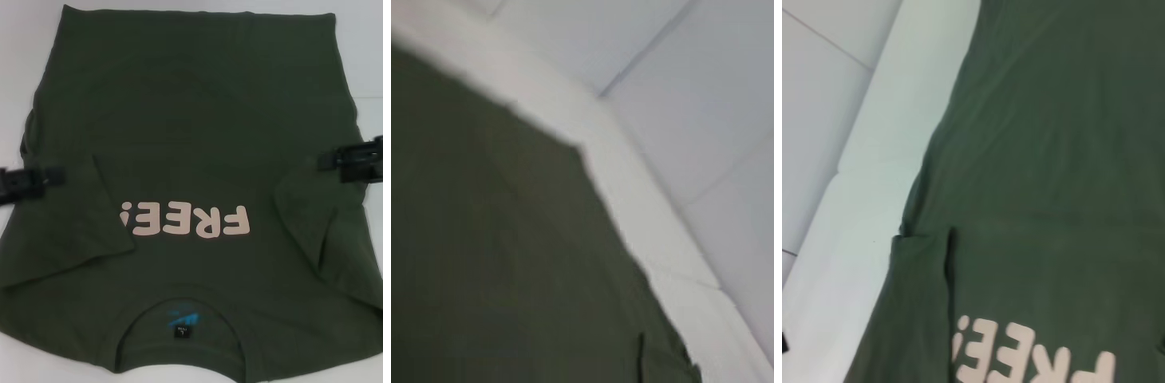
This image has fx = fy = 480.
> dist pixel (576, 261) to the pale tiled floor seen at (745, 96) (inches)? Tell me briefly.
Best guess: 24.5 inches.
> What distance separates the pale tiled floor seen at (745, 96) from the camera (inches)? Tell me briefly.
38.8 inches, roughly.
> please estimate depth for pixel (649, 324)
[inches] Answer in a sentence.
That's 22.2 inches.
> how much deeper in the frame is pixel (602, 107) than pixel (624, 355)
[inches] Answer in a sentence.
Pixel (602, 107) is farther by 25.7 inches.
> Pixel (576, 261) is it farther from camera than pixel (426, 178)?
yes
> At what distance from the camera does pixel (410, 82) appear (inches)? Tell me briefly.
20.1 inches from the camera.
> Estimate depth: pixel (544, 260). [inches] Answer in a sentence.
It's about 18.8 inches away.
